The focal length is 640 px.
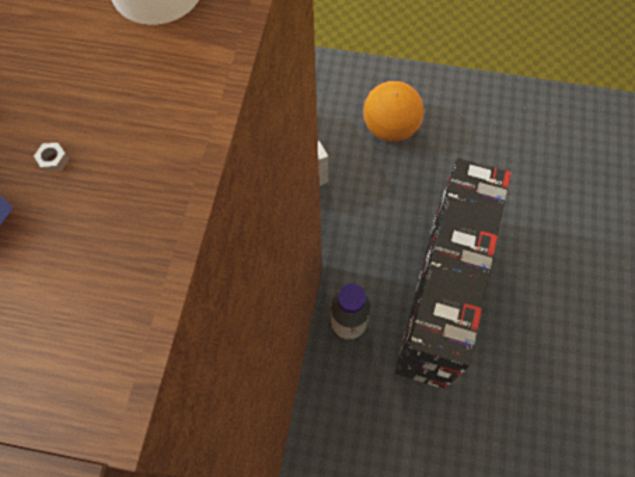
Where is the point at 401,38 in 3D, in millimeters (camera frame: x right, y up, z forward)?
(260, 616, 1941)

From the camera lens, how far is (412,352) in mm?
663

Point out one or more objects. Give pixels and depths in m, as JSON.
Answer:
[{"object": "box", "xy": [454, 275], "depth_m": 0.674}, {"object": "bottle", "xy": [349, 312], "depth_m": 0.705}, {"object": "nut", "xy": [49, 150], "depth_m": 0.244}]

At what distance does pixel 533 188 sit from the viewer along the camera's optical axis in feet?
2.890

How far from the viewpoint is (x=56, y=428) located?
0.688 ft

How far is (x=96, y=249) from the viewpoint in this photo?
0.232 meters

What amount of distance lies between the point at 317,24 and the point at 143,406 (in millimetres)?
1897

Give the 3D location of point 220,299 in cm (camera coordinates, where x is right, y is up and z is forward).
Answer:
(-4.2, -2.6, 27.9)

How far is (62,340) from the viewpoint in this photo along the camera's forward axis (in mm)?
220

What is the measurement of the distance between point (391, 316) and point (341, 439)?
0.533 ft

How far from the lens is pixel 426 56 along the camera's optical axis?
1.915m

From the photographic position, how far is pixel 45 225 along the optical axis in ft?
0.773

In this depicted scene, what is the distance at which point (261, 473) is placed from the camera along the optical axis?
1.844 ft
